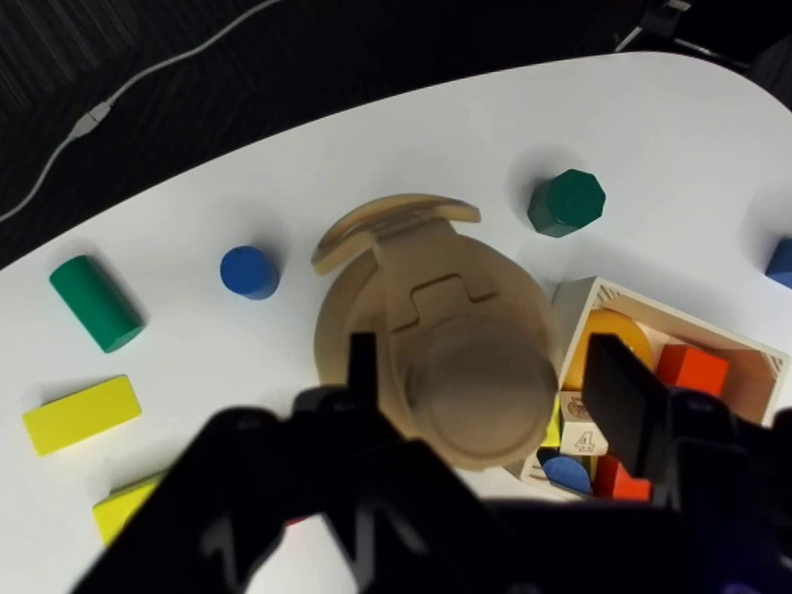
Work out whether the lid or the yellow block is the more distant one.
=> The yellow block
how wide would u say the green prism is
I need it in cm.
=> About 5.1 cm
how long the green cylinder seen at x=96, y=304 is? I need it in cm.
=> About 6.5 cm
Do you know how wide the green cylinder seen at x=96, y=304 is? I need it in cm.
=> About 3.3 cm
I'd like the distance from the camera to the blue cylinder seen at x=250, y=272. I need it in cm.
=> About 35.8 cm
